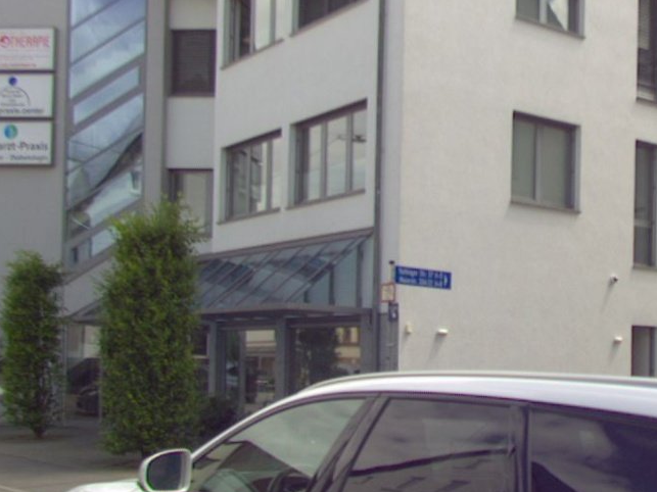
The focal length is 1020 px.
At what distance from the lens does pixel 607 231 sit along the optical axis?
18.9 m

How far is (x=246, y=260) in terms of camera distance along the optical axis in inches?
812

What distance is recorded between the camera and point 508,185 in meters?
17.7

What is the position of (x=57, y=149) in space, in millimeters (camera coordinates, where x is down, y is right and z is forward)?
(-2124, -6167, 25521)

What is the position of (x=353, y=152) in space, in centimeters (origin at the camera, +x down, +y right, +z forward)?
(-178, 56, 2072)

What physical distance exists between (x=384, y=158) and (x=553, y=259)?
3708 millimetres

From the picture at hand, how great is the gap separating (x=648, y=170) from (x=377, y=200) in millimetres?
6705

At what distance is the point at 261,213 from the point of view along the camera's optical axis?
2120cm

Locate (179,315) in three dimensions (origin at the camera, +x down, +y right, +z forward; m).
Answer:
(1.09, -2.25, 16.44)

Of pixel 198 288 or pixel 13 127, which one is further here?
pixel 13 127

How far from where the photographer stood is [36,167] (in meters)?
25.5

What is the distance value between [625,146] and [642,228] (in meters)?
1.69

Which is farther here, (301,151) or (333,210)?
(301,151)

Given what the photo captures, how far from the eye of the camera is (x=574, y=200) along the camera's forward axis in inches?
739

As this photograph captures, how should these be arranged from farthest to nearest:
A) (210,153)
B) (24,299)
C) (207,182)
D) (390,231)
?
(207,182) → (210,153) → (24,299) → (390,231)

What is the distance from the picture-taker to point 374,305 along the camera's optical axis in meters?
17.0

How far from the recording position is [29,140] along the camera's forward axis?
25567 millimetres

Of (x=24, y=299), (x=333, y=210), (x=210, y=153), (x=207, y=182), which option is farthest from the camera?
(x=207, y=182)

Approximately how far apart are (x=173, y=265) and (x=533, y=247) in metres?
6.21

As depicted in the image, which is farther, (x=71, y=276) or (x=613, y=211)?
(x=71, y=276)

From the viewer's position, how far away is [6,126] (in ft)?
84.3

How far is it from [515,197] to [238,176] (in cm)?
700

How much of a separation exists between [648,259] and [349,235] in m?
6.47
